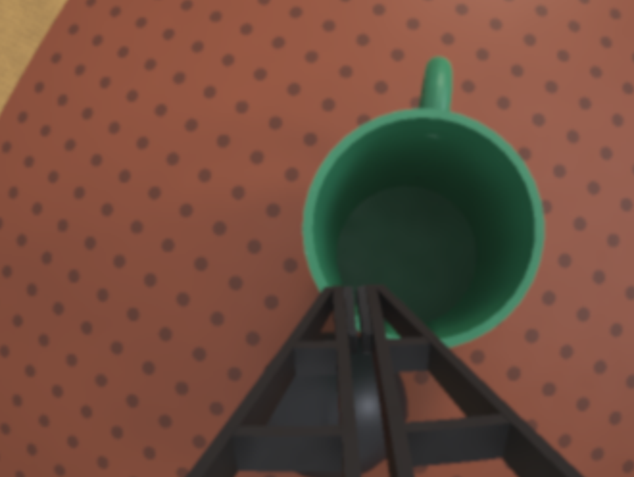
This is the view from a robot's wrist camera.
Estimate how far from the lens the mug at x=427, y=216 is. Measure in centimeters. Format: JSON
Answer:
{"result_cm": 28.7}
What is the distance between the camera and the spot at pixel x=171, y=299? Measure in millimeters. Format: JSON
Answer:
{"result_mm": 299}
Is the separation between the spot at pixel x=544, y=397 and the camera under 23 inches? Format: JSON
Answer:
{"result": true}
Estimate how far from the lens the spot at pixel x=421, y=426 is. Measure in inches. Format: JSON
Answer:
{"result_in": 3.1}
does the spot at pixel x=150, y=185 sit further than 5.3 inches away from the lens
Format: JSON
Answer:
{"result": true}
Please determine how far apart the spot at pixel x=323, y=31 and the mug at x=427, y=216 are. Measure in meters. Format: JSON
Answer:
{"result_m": 0.115}
